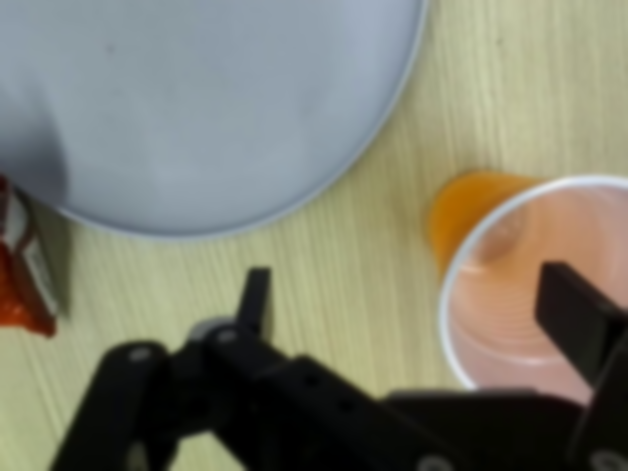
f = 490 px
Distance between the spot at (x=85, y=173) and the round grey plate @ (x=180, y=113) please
In the real scene, the spot at (x=85, y=173) and the round grey plate @ (x=180, y=113) are separated by 65 millimeters, point to point.
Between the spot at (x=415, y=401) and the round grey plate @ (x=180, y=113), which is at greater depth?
Of the spot at (x=415, y=401) and the round grey plate @ (x=180, y=113), the one sitting further away is the round grey plate @ (x=180, y=113).
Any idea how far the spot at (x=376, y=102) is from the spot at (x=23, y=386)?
The Euclidean distance from the spot at (x=376, y=102) to the spot at (x=23, y=386) measures 291 millimeters.
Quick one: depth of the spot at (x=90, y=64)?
The camera sees the spot at (x=90, y=64) at a depth of 264 millimeters.
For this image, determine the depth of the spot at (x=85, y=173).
Along the camera's viewing axis, the spot at (x=85, y=173) is 277 millimeters out.
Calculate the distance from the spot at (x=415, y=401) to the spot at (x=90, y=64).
Going straight from the spot at (x=415, y=401) to the spot at (x=90, y=64) covers 251 millimeters.
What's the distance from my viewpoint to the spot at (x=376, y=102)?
The spot at (x=376, y=102) has a depth from the camera of 263 millimeters.
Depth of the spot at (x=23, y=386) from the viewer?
Measured from the camera, the spot at (x=23, y=386) is 328 millimeters away.
